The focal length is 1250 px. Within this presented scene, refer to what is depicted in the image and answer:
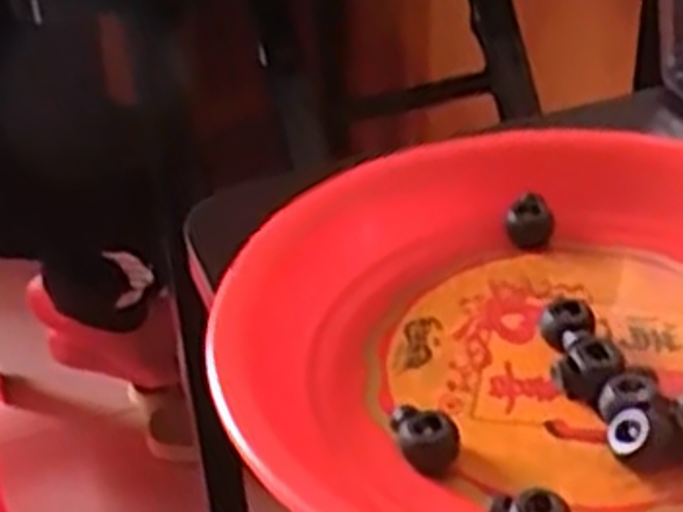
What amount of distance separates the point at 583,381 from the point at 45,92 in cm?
58.7

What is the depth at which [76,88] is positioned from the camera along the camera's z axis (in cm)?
88.2

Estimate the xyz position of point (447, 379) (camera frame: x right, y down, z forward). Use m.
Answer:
(0.034, 0.039, 0.399)

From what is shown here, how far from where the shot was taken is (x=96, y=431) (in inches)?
56.17

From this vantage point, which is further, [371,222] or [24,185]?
[24,185]

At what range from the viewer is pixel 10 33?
2.645 feet

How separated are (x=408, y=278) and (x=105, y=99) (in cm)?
50.4

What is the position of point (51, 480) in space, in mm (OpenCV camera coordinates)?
(-334, 258, 1426)

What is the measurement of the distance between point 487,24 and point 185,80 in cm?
21.5

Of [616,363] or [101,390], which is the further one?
[101,390]

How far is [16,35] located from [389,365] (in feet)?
1.62

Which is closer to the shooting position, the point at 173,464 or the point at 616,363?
the point at 616,363

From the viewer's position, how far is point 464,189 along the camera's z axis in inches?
18.15

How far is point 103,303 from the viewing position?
1.18 metres

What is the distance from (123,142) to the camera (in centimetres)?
94.3

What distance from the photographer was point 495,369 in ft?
1.31

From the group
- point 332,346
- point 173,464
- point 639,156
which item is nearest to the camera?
point 332,346

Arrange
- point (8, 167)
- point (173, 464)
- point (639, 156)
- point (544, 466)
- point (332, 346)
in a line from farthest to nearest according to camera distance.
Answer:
point (173, 464), point (8, 167), point (639, 156), point (332, 346), point (544, 466)

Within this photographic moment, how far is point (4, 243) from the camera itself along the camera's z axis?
102.5 centimetres

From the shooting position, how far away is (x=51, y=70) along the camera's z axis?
2.802 ft

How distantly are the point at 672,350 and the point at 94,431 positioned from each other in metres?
1.11

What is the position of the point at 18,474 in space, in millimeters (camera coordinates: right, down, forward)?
(-374, 253, 1433)

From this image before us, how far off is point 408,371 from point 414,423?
1.51 inches
